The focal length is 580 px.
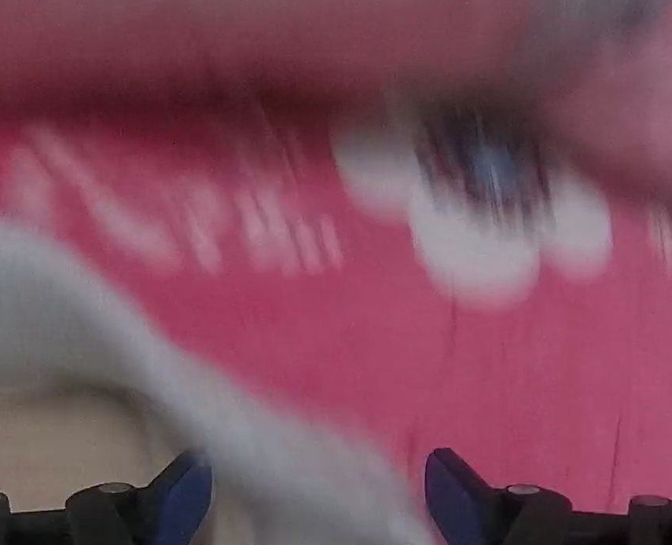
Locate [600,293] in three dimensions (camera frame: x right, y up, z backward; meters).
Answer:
(0.196, -0.012, -0.404)

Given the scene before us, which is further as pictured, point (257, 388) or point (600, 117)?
point (600, 117)

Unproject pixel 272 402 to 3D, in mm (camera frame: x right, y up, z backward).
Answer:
(-33, -68, -303)

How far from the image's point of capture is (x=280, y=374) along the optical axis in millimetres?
314

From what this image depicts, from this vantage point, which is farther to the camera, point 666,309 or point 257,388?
point 666,309

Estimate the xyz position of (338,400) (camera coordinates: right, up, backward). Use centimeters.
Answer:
(0.2, -6.9, -31.4)

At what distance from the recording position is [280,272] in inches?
13.72

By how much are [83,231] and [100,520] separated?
28.7 cm

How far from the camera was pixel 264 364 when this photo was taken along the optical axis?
314mm

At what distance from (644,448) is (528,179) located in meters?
0.220

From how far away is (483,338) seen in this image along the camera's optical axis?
0.358 m

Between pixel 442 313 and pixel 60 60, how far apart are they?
28.2 cm

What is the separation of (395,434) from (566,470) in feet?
0.370

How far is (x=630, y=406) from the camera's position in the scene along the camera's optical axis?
1.179 feet

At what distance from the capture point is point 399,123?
438mm

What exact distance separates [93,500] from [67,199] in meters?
0.298

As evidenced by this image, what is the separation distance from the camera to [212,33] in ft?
1.013

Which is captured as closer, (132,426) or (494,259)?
(132,426)

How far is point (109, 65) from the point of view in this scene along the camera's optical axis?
326 mm

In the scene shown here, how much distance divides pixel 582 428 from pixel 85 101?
1.300ft

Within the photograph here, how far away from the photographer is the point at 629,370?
0.376 m
